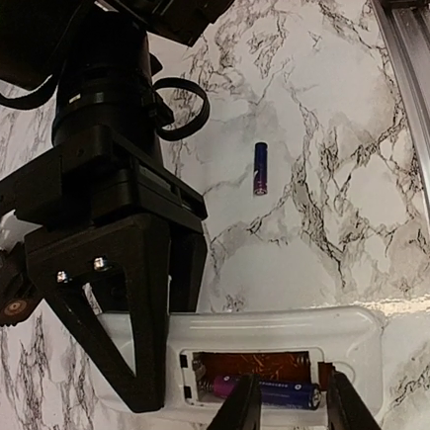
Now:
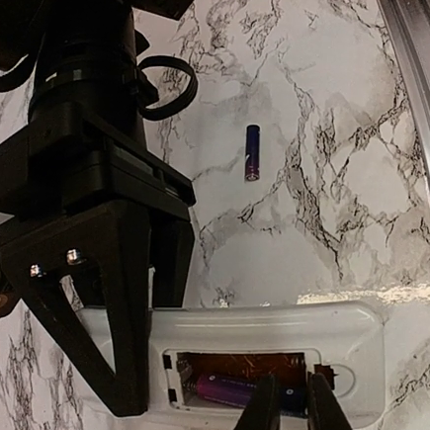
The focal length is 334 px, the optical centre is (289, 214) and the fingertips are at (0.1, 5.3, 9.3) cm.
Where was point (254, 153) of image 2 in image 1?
[262, 169]
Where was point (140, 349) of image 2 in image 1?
[160, 349]
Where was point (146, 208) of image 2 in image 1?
[167, 221]
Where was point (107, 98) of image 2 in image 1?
[130, 121]
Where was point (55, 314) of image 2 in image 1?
[79, 318]
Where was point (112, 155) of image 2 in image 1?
[137, 173]
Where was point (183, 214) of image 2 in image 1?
[197, 227]
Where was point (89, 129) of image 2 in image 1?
[118, 150]
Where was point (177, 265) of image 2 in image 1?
[192, 274]
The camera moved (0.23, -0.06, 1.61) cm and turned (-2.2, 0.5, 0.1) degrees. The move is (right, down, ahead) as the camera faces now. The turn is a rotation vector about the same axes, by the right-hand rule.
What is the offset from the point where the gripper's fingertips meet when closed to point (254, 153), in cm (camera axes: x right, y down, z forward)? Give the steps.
Same point in image 1: (262, 169)
Lens distortion: small
Without the rotation = (262, 169) rotated by (2.2, -0.5, -0.1) degrees = (259, 156)
Parallax in x = 259 − 254 = 5 px, too small to triangulate
Estimated depth ≈ 24.0 cm
Right of the camera = (x − centre x) × depth / focal length = (254 − 289) × 24.0 / 334 = -2.5 cm
Down from the camera = (y − centre y) × depth / focal length = (153 − 214) × 24.0 / 334 = -4.4 cm
Offset = (right, down, depth) − fingertips = (-2.5, -4.4, 24.0) − (0.1, 5.3, 9.3) = (-2.6, -9.7, 14.7) cm
If I closed now, would that point be between the fingertips? no
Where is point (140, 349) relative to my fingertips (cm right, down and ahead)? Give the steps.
Same point in image 1: (160, 349)
Lens distortion: too large to triangulate
Estimated depth ≈ 10.1 cm
Right of the camera ≈ -5.1 cm
Down from the camera ≈ 4.6 cm
Offset = (right, down, depth) − fingertips = (-5.1, 4.6, 10.1) − (0.1, 5.3, 9.3) = (-5.2, -0.7, 0.8) cm
If I closed now, would that point be between the fingertips? no
